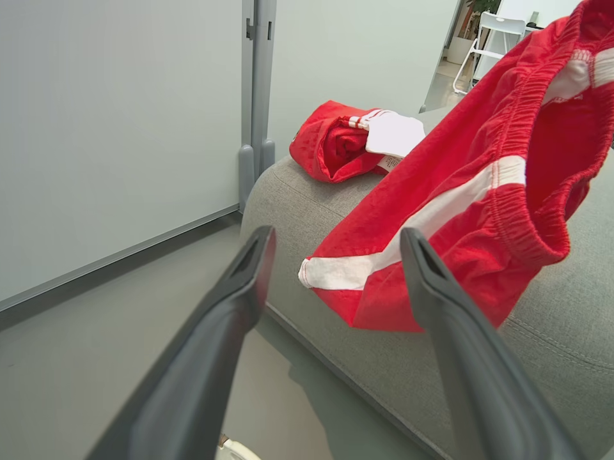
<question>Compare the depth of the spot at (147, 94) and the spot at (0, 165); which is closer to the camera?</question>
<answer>The spot at (0, 165) sits closer.</answer>
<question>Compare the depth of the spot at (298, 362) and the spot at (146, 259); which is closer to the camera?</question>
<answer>The spot at (298, 362) sits closer.</answer>
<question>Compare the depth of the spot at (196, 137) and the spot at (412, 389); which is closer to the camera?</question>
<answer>The spot at (412, 389) sits closer.</answer>
